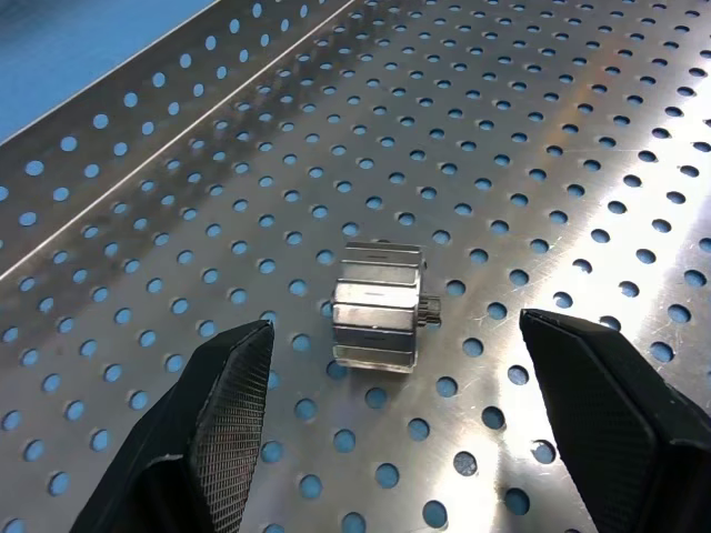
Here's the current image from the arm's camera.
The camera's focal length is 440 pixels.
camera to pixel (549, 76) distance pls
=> 0.218 m
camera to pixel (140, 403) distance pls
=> 0.147 m
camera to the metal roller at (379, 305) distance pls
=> 0.126 m
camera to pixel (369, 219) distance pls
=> 0.179 m
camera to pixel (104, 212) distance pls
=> 0.193 m
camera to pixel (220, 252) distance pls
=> 0.175 m
